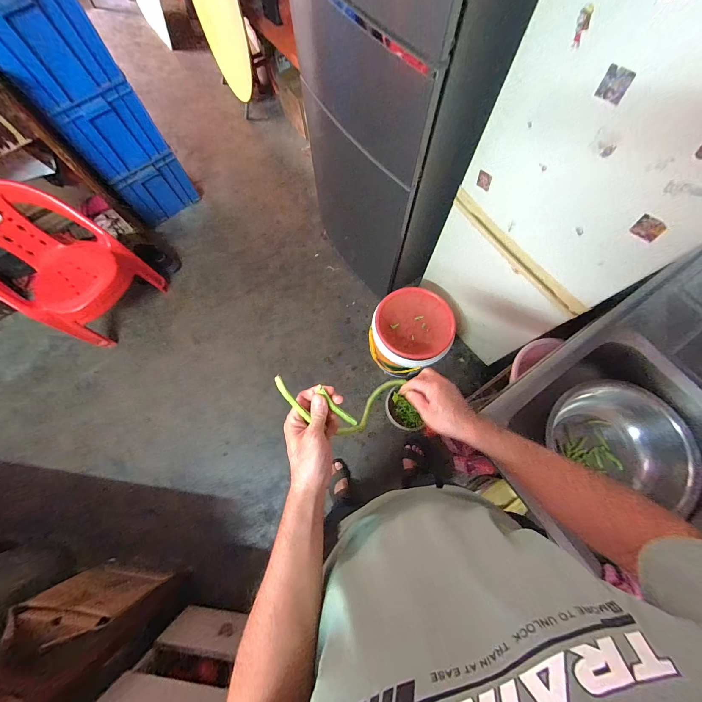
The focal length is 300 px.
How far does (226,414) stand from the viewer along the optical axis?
1464 millimetres

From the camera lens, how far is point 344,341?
1.58 metres

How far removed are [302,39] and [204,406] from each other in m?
1.58

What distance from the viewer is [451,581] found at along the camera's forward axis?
0.25 meters

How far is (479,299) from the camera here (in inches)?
46.77

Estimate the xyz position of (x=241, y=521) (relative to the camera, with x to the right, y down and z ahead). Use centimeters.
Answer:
(-48.4, 75.0, 132.5)

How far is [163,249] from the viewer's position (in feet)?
5.84

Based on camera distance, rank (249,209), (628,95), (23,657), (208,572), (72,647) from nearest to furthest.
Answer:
(628,95), (23,657), (72,647), (208,572), (249,209)

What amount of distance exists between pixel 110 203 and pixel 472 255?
1791 millimetres

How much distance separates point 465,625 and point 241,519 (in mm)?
1366

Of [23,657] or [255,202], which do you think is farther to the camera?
[255,202]

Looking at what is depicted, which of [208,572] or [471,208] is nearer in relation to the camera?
[471,208]

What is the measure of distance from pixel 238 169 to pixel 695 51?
210.7 cm

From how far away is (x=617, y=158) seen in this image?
0.56m

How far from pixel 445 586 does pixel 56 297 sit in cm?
175.0

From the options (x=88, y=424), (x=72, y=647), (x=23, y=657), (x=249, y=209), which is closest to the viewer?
(x=23, y=657)

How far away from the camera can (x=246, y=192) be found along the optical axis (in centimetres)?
188.4

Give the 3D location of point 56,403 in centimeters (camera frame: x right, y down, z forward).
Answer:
(-148.9, 26.2, 150.5)

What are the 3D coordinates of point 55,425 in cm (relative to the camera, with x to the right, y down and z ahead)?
(-146.5, 36.8, 147.7)

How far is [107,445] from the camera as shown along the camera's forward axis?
147.0cm

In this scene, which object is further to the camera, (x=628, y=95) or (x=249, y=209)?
(x=249, y=209)

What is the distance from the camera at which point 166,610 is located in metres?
1.10

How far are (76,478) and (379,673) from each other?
5.830ft
